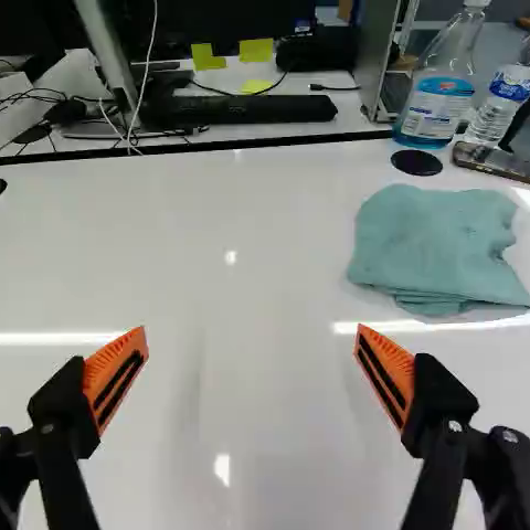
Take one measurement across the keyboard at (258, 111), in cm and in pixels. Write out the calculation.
True size ≈ 43.8 cm
Edges: (140, 113), (337, 110)
Size in the image = √((337 - 140)² + (113 - 110)²) = 197 px
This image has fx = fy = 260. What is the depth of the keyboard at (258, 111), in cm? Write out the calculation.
Depth = focal length × true size / size in the image = 260 × 43.8 / 197 = 57.8 cm
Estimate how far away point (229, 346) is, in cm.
28.9
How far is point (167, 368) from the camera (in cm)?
27.7
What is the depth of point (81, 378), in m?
0.121
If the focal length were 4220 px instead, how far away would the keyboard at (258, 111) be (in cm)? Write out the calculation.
Depth = focal length × true size / size in the image = 4220 × 43.8 / 197 = 938.3 cm
